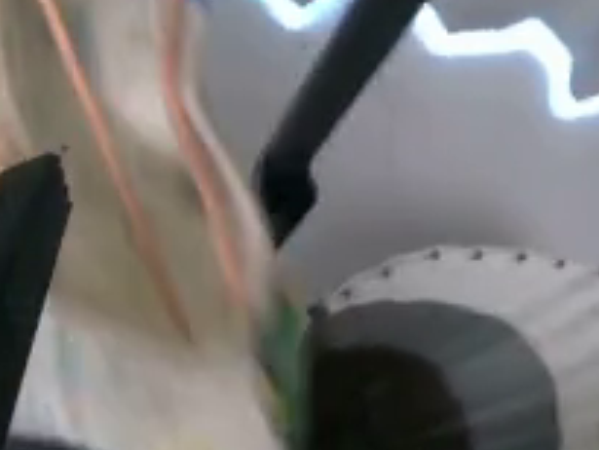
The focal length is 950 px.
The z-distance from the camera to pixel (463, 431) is 40.8 in.
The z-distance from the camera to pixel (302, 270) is 47.8 in.
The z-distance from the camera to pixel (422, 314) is 37.7 in.
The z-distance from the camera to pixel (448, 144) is 52.1 in.
